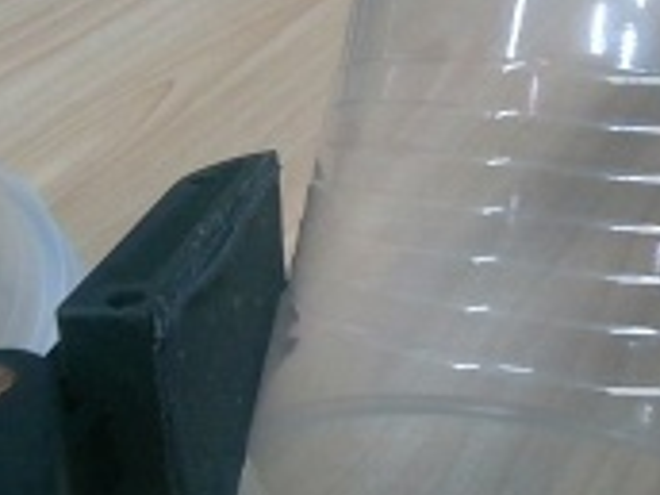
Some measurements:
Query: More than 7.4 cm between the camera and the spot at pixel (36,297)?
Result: Yes.
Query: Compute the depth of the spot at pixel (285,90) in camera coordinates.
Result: The camera is 27.9 cm from the spot at pixel (285,90).
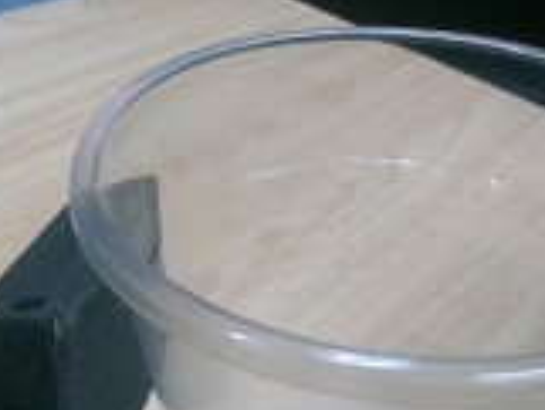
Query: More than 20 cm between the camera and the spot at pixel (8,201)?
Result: Yes.
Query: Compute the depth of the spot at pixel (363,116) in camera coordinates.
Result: The camera is 12.3 cm from the spot at pixel (363,116).
